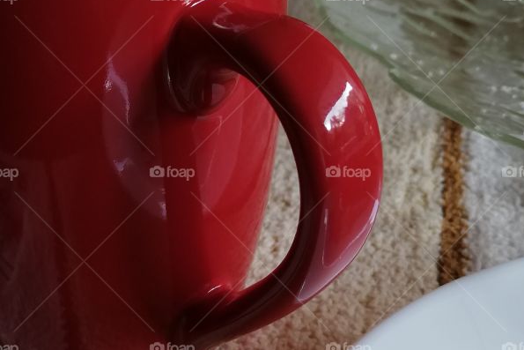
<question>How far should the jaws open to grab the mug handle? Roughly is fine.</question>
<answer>4 cm</answer>
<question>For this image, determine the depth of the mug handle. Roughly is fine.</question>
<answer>22 cm</answer>
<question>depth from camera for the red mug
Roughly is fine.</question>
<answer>24 cm</answer>
